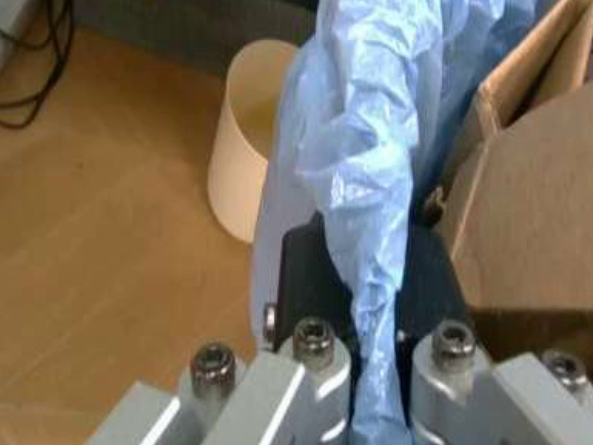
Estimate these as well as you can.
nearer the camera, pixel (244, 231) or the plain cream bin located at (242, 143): plain cream bin located at (242, 143)
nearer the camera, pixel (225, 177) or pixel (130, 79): pixel (225, 177)
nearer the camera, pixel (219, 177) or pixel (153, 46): pixel (219, 177)
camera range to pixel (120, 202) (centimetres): 95.5
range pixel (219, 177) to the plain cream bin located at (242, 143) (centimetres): 12.5
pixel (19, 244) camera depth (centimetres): 86.1
